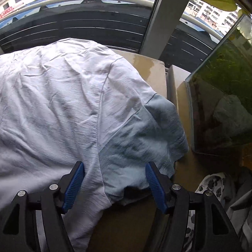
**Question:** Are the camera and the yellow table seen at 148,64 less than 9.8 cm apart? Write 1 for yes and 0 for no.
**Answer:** 0

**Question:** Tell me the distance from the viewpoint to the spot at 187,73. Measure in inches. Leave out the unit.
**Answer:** 6.4

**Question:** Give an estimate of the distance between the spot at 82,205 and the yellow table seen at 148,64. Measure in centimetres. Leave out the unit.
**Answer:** 18.8

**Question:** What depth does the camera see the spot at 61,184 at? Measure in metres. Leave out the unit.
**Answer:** 0.069

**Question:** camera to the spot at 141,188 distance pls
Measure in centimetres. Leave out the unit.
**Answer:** 9.8

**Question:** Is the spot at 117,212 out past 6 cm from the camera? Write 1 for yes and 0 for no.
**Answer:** 1

